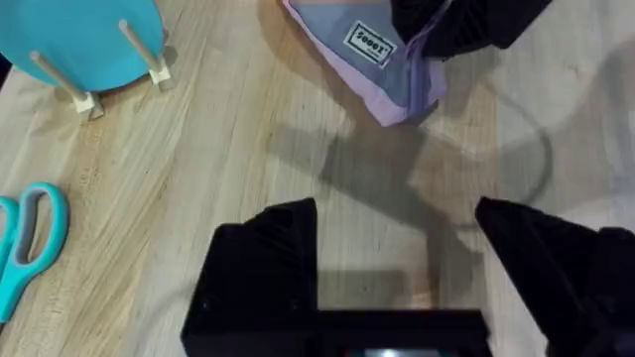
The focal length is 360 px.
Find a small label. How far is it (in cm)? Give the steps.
Pixel: (364, 41)
Endpoints: (349, 30), (389, 58)
Apparent size = sqrt((389 - 349)^2 + (58 - 30)^2) = 49 px
True size ≈ 3.9 cm
Depth = focal length * true size / apparent size = 360 * 3.9 / 49 = 28.7 cm
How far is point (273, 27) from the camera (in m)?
0.353
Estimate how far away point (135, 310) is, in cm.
27.2
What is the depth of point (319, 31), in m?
0.305
